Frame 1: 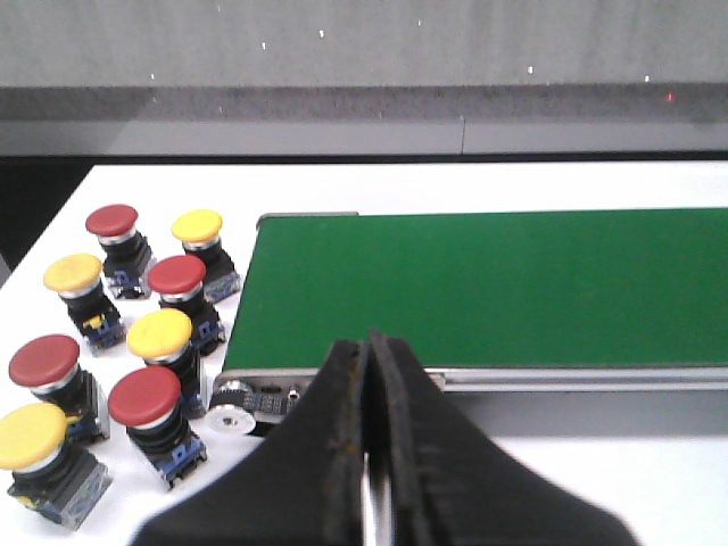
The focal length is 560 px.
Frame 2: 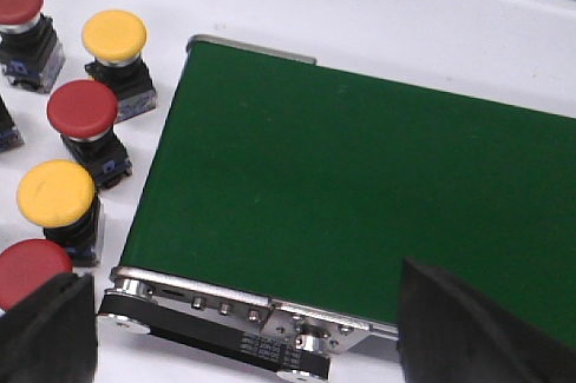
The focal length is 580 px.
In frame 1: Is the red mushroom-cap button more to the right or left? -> Left.
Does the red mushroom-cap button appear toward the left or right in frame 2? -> Left.
